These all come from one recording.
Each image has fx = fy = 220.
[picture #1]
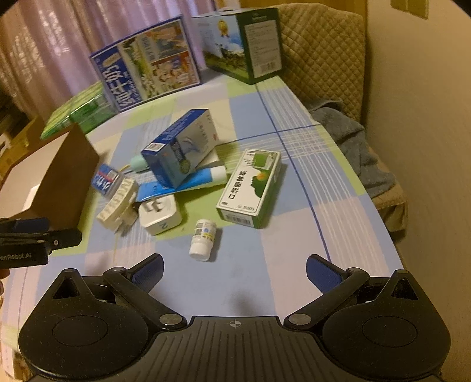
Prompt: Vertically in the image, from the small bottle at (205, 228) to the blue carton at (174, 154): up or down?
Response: up

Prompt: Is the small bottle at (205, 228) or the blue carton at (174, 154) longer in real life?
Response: blue carton

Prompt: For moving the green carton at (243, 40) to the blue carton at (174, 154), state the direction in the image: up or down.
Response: down

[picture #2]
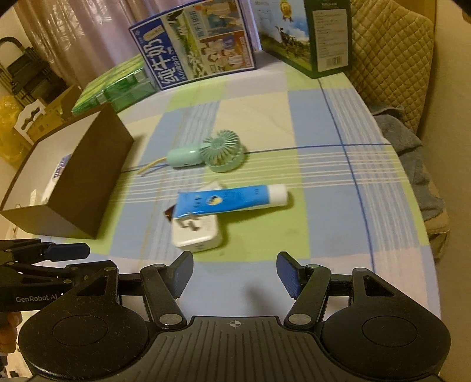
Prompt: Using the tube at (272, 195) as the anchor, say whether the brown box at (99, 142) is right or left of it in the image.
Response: left

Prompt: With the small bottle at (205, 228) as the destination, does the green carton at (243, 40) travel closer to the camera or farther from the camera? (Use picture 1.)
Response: closer

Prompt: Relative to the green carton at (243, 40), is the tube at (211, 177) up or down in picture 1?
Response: down

